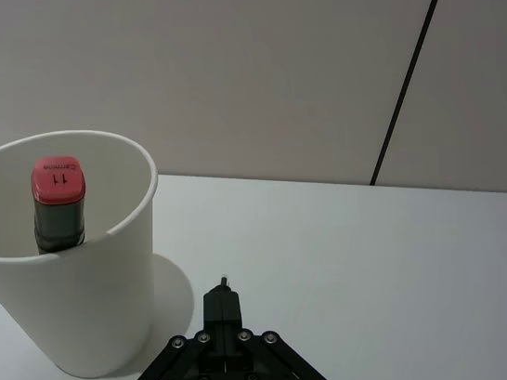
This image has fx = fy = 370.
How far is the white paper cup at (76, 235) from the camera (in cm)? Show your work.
Physical size ≈ 8.4 cm
Endpoints: (3, 305), (154, 162)
Size in the image = sqrt((154 - 3)^2 + (305 - 162)^2) = 208 px
Depth = focal length * physical size / size in the image = 370 * 8.4 / 208 = 14.9 cm
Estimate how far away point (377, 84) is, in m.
0.285
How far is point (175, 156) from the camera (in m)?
0.339
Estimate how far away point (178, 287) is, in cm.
24.6
